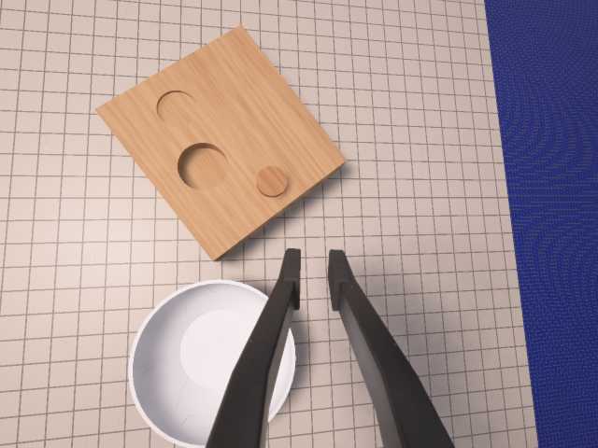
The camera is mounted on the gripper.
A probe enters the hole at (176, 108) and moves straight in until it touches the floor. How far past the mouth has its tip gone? 0.3 centimeters
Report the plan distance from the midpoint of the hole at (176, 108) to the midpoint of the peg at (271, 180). 10.2 centimeters
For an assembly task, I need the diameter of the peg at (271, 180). 2.6 centimeters
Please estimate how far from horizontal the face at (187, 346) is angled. 0°
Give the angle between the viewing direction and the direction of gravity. 12°
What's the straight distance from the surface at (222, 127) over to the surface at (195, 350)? 19.6 centimeters
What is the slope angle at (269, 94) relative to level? 0°
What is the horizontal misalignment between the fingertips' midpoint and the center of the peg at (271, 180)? 7.2 centimeters
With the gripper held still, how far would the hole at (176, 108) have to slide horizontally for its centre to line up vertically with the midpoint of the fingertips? 16.6 centimeters
